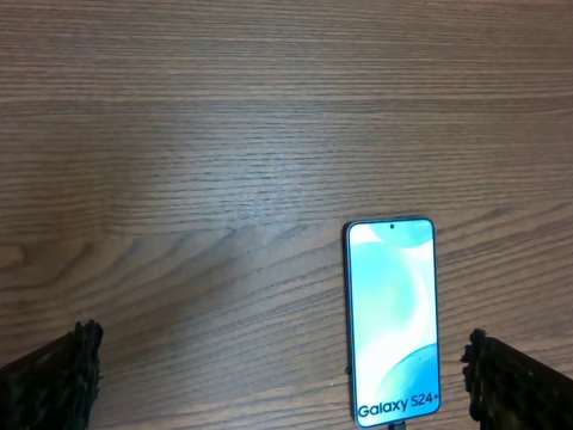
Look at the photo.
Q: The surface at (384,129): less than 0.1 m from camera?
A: No
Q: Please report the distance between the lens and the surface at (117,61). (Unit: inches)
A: 10.0
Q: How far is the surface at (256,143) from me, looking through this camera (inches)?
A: 11.0
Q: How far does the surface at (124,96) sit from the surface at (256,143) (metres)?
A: 0.092
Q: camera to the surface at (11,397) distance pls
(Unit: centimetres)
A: 6.7
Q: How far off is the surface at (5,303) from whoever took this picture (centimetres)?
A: 23.7
